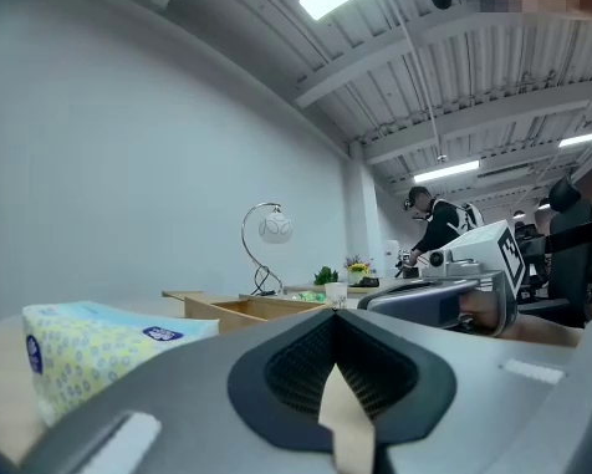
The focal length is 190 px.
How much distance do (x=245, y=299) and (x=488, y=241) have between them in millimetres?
379

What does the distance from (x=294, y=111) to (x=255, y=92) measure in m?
0.476

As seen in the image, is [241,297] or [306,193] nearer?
[241,297]

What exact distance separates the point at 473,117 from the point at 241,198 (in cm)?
313.4

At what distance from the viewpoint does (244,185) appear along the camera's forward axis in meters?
1.433

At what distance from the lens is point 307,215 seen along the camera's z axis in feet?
6.251

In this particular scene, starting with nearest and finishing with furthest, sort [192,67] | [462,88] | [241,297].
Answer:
[241,297] < [192,67] < [462,88]

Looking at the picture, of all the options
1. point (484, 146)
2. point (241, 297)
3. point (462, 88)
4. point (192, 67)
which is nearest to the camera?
point (241, 297)

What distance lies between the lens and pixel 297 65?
5.176 feet

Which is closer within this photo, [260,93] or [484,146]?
[260,93]

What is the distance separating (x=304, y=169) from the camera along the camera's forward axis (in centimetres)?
194.3

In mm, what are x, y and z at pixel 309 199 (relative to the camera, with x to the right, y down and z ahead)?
(133, -394, 1946)

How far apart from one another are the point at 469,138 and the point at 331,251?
315.6 cm

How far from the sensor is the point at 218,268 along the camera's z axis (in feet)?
4.074

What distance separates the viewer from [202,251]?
3.882ft

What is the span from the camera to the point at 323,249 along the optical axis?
200.4 centimetres

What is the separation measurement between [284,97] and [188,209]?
59.07 inches

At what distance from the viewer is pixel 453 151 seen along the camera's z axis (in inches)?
99.02

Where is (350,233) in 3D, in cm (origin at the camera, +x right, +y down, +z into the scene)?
(71.8, -4.5, 242.2)

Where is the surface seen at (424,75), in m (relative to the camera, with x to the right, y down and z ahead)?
(1.434, -1.903, 1.396)

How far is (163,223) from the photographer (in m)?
1.038

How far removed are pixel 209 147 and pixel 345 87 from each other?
176.7 cm

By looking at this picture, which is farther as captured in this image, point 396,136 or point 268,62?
point 396,136
